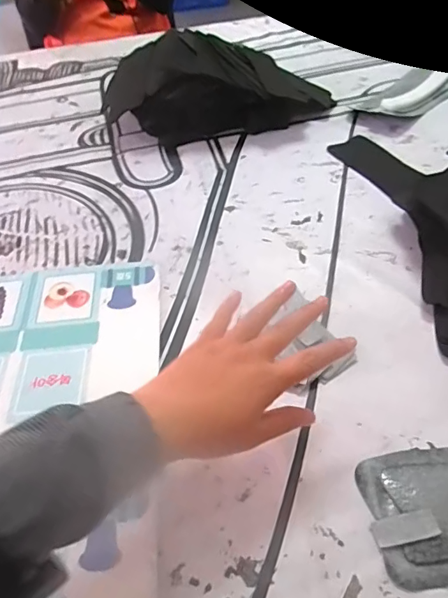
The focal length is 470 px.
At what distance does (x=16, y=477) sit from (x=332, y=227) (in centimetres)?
46.5

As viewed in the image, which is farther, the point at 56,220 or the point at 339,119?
the point at 339,119

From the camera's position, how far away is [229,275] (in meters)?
0.551

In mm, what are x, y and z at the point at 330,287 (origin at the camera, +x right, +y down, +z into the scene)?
(120, -13, 528)

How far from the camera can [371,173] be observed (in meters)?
0.670

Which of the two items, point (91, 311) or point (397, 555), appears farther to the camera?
point (91, 311)

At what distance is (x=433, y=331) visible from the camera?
483mm

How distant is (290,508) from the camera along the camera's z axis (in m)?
0.379

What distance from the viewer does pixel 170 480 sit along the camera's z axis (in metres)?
0.393

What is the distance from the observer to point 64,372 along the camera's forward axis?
0.475 meters

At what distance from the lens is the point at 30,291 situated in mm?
548

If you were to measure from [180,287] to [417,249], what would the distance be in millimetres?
289

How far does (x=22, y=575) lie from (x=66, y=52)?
110.1cm

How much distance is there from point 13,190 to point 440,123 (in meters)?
0.668

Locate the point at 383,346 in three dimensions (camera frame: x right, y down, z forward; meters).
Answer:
(0.162, 0.048, 0.477)

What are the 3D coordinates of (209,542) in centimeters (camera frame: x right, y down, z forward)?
(-1.2, 18.9, 36.5)

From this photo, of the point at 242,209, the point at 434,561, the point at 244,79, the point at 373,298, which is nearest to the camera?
the point at 434,561

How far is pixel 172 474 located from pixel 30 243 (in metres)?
0.369

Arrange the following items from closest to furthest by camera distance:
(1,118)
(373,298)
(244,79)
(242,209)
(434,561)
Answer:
(434,561), (373,298), (242,209), (244,79), (1,118)

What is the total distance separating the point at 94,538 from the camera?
1.207ft

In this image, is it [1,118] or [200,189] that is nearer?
[200,189]

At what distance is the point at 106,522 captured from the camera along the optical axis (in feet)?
1.219

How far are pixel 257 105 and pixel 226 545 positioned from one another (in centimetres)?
61.6
